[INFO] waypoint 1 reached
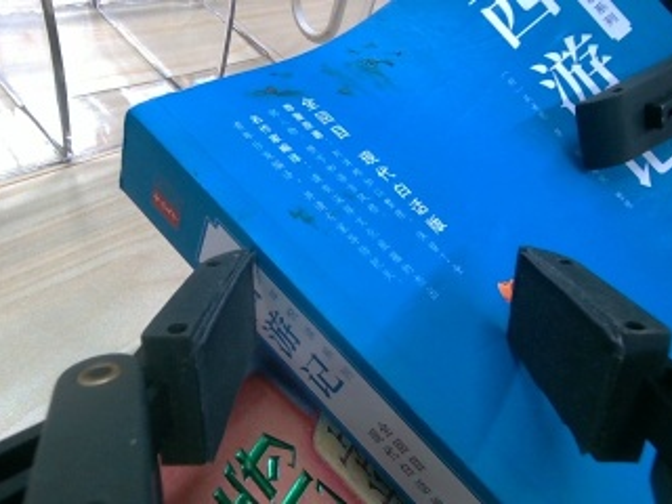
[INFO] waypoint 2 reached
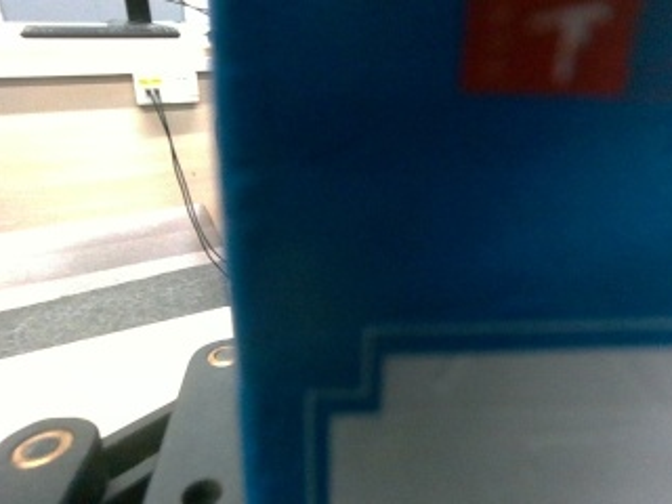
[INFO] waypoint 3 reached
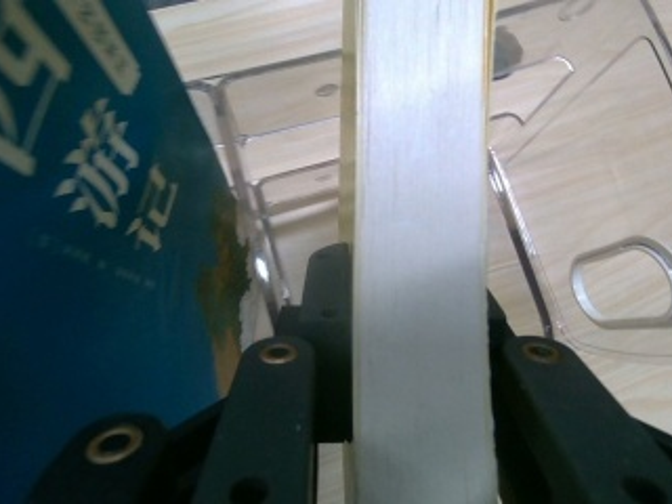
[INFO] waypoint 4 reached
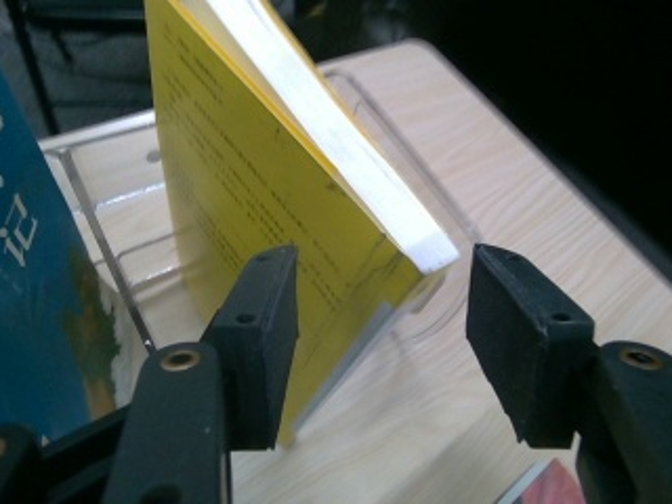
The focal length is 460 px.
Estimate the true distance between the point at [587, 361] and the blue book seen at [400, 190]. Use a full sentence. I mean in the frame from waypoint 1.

The vector from the point at [587, 361] to the blue book seen at [400, 190] has a length of 0.058 m.

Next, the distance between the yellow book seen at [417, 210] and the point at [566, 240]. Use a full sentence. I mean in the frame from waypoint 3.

The vector from the yellow book seen at [417, 210] to the point at [566, 240] has a length of 0.274 m.

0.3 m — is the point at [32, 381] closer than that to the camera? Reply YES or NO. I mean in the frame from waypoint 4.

YES

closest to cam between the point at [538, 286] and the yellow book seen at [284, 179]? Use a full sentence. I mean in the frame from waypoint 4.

Comparing the point at [538, 286] and the yellow book seen at [284, 179], the smaller distance from the camera belongs to the point at [538, 286].

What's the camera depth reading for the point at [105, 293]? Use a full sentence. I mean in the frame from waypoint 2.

From where the picture was taken, the point at [105, 293] is about 1.481 m away.

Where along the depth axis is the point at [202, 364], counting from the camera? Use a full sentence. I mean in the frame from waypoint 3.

Measured from the camera, the point at [202, 364] is 0.188 m away.

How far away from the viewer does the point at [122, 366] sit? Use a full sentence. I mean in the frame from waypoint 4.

The z-distance from the camera to the point at [122, 366] is 0.293 m.

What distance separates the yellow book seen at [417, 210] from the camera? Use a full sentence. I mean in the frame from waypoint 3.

Measured from the camera, the yellow book seen at [417, 210] is 0.067 m away.

